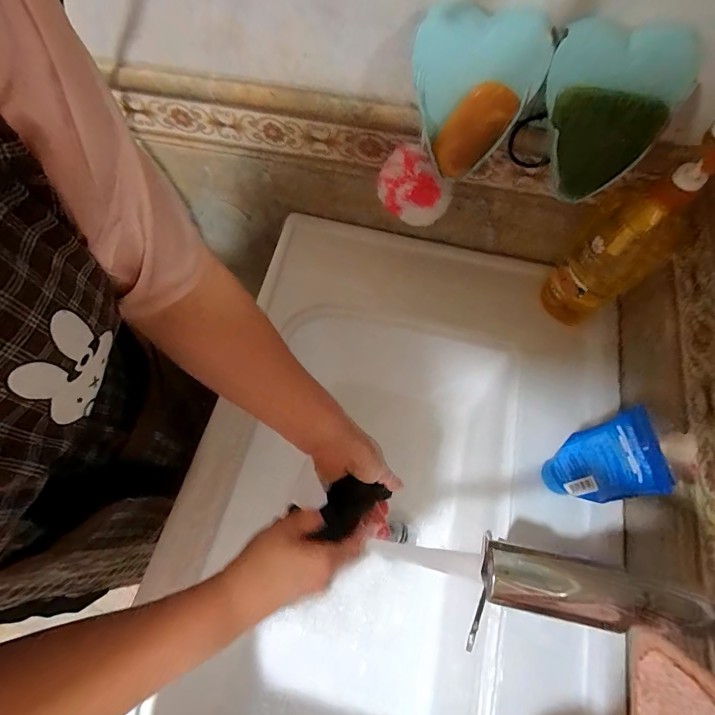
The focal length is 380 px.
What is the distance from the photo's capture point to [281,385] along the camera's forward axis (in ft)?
1.16

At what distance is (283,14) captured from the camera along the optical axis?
35.5 centimetres

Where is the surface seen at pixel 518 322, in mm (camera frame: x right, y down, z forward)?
(237, -51, 559)

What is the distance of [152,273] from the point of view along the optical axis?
27.2cm

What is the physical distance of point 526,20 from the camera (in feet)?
0.94

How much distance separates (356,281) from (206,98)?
293 millimetres

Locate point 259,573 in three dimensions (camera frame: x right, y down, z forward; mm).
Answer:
(-78, 173, 303)

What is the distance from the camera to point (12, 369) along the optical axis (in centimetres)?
18.9

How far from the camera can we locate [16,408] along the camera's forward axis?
8.01 inches

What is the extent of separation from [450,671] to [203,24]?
0.76m

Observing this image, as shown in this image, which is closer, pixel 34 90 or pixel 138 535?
pixel 34 90

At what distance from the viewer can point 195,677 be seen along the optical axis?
0.44 metres

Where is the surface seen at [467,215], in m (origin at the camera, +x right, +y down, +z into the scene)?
(0.147, -0.189, 0.504)

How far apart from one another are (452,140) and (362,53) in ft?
0.43

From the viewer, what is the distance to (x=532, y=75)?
0.32m

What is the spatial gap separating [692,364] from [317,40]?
470mm

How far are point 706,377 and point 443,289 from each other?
32.1 centimetres

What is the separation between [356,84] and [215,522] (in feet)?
1.61

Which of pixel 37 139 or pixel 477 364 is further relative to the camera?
pixel 477 364

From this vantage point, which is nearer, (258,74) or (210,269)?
(210,269)

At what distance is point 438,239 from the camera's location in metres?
0.55

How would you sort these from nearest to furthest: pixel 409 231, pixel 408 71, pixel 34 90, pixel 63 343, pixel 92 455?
pixel 34 90, pixel 63 343, pixel 92 455, pixel 408 71, pixel 409 231

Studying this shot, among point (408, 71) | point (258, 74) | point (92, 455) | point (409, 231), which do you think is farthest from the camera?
point (409, 231)
